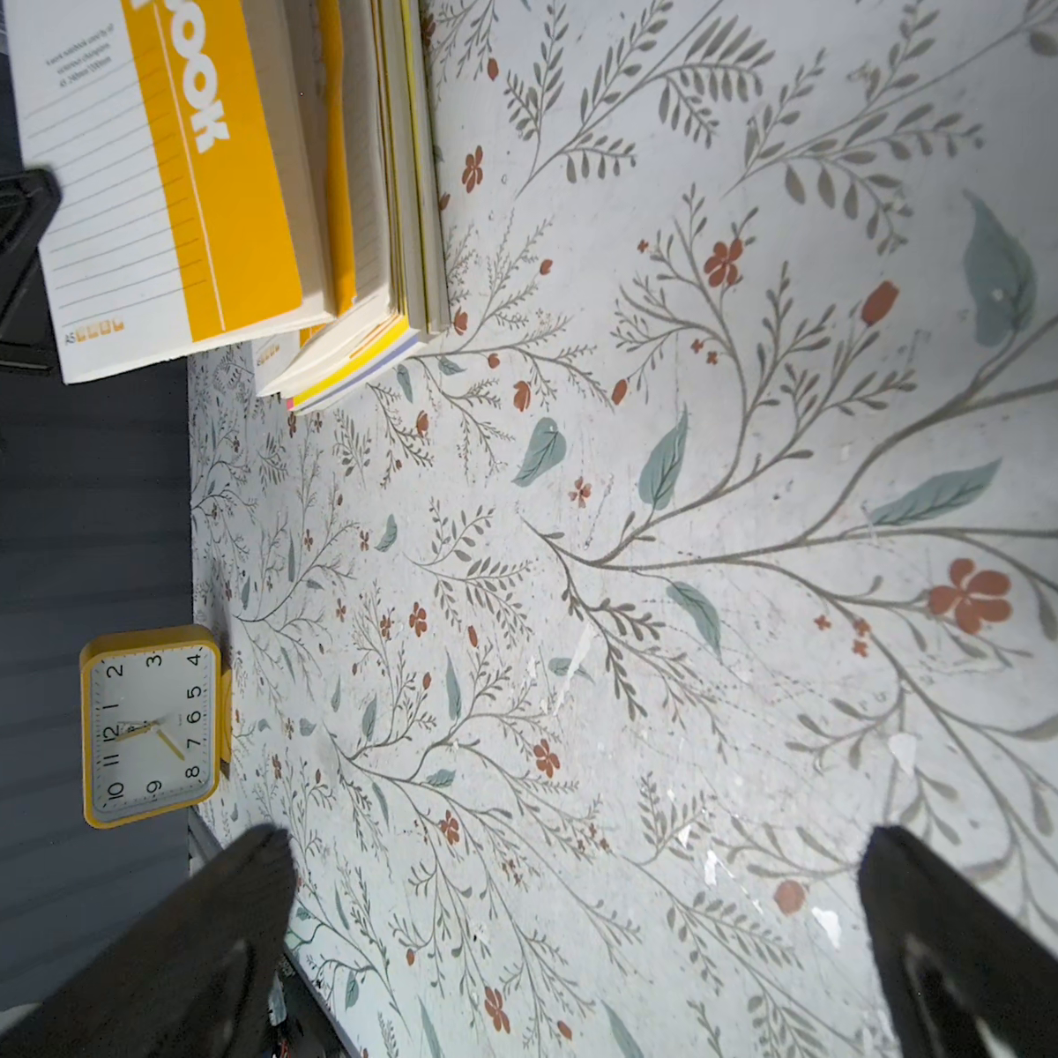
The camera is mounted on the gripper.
Q: If you measured the yellow clock located at (x=152, y=724) with a tape, what would you get along its longest side?
A: 15.6 centimetres
Q: For this image, determine the depth of the yellow clock located at (x=152, y=724).
A: 51.2 centimetres
